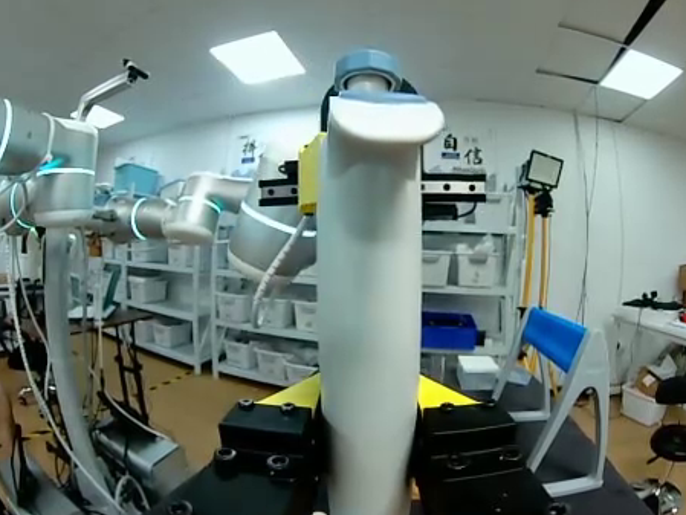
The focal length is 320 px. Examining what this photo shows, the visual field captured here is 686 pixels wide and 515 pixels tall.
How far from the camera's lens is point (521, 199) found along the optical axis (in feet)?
6.454

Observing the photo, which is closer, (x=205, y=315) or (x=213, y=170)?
(x=205, y=315)

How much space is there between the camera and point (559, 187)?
233.5cm

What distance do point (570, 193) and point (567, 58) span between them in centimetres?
121.5

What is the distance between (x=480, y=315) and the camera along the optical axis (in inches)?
98.23

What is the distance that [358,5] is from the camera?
1538 mm

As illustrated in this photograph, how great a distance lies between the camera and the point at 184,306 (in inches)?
126.61

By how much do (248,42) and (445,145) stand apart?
6.084ft

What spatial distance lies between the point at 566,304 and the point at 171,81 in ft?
13.470

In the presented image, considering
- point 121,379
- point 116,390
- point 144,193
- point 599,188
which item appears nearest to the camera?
point 121,379

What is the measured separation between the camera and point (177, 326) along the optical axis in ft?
9.580

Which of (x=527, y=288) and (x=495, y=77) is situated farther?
(x=495, y=77)

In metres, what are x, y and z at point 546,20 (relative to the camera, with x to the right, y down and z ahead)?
(1.215, -1.485, 1.285)

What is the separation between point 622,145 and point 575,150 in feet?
2.079

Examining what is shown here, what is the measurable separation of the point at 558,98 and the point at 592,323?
2062 millimetres

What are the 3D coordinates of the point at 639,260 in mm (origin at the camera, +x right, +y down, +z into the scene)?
(2775, 28, 2077)

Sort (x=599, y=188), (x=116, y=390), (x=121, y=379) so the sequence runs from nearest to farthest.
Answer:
1. (x=121, y=379)
2. (x=116, y=390)
3. (x=599, y=188)

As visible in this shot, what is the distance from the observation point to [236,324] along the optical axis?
8.178 feet

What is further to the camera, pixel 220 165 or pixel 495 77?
pixel 220 165

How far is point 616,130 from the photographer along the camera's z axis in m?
2.153

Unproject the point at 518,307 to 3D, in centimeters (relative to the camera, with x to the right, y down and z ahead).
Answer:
(112.3, 32.7, 183.7)

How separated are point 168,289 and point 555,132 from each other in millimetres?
4376

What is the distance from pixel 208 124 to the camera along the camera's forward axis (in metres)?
3.329
